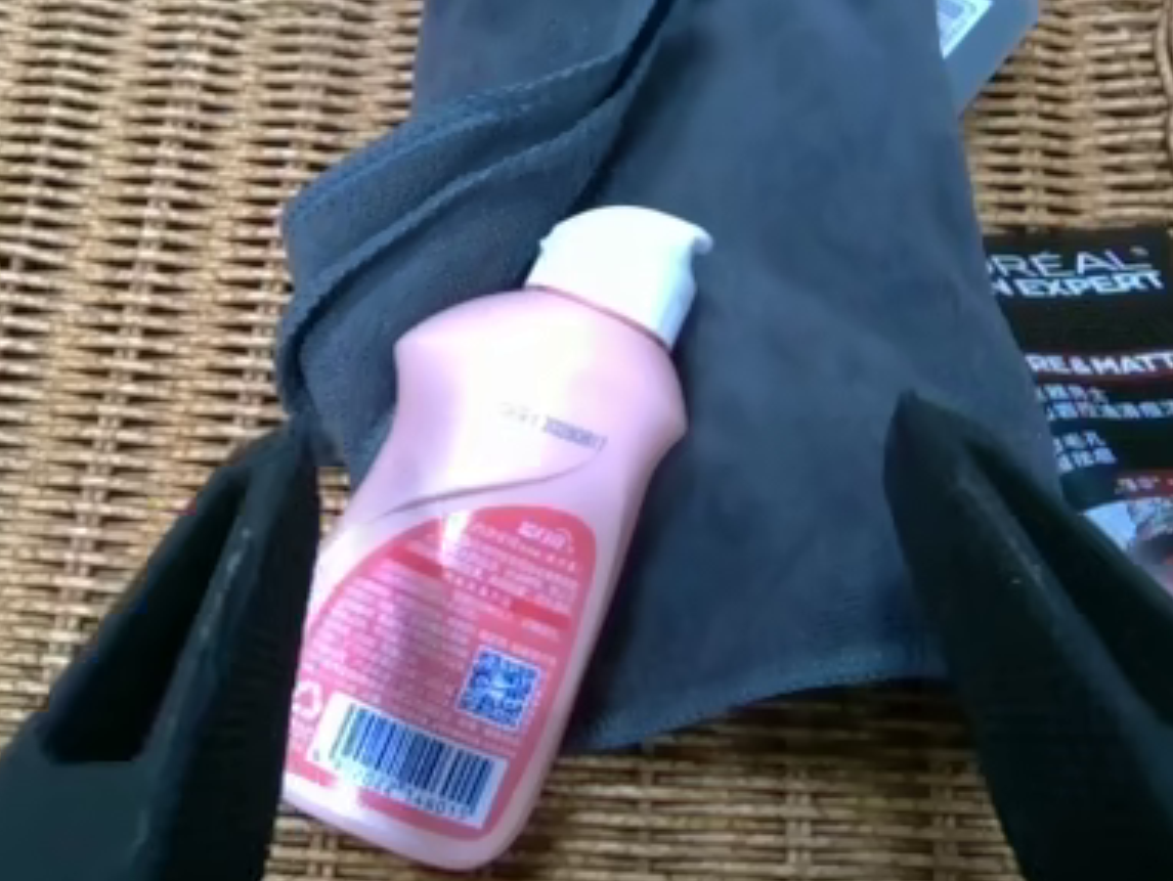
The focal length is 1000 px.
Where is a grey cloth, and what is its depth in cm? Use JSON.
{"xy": [790, 388], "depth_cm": 17.9}
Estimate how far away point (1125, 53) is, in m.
0.247
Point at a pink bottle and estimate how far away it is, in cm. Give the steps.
Pixel: (492, 618)
Opposite edges: (361, 836), (612, 206)
Apparent size = sqrt((612 - 361)**2 + (836 - 206)**2) = 678 px
Physical size ~ 11.3 cm
Distance = focal length * physical size / apparent size = 1000 * 11.3 / 678 = 16.7 cm
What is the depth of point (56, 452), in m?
0.207
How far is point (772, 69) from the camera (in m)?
0.200
